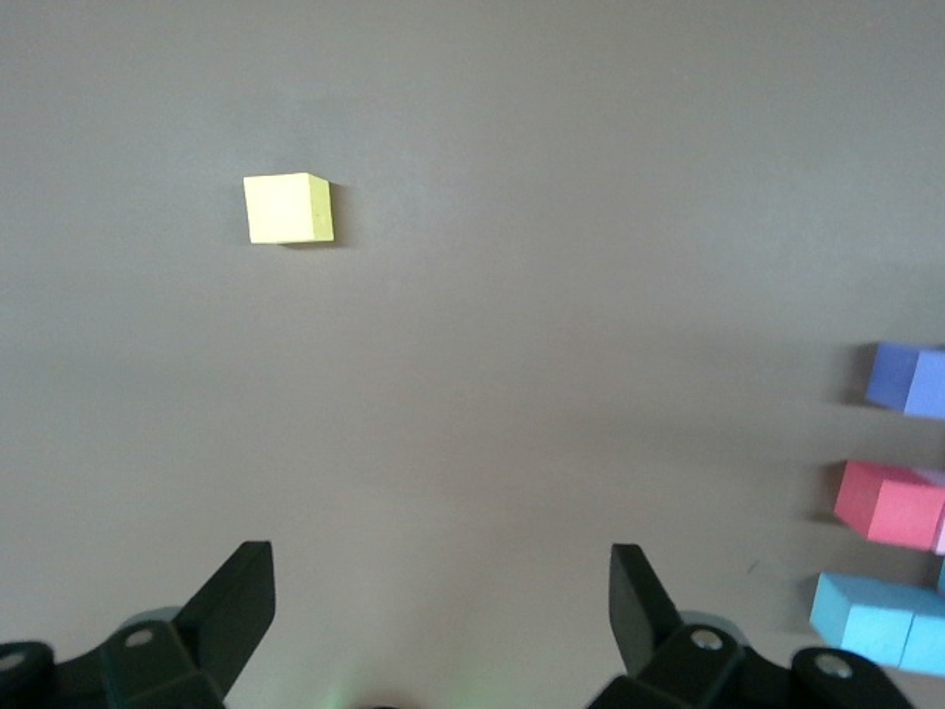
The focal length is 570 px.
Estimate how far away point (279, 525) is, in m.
0.654
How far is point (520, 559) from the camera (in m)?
0.640
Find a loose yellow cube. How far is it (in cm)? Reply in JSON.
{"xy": [287, 209], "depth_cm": 52.5}
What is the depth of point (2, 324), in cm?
63.3
